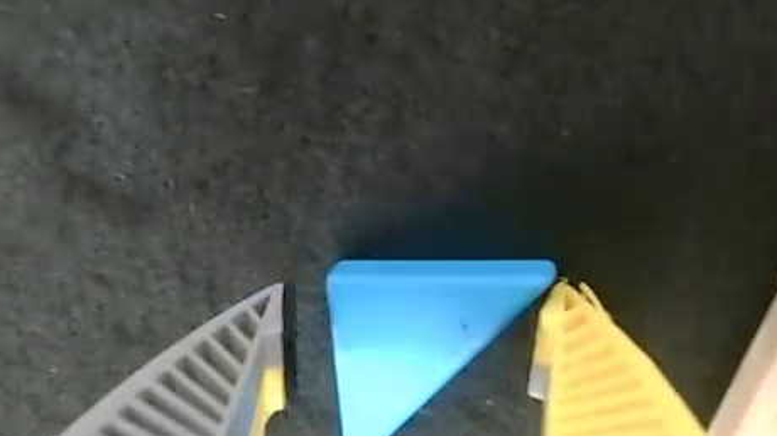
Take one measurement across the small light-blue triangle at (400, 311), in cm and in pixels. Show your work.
Physical size ≈ 2.5 cm
Edge pixels: (352, 260), (457, 372)
Size in the image = sqrt((457 - 352)^2 + (372 - 260)^2) = 154 px
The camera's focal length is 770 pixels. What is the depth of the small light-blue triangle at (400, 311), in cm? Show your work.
Depth = focal length * physical size / size in the image = 770 * 2.5 / 154 = 12.5 cm
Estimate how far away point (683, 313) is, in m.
0.120
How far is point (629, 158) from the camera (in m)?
0.116
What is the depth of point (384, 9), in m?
0.120
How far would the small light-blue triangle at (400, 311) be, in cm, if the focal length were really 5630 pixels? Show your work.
Depth = focal length * physical size / size in the image = 5630 * 2.5 / 154 = 91.4 cm
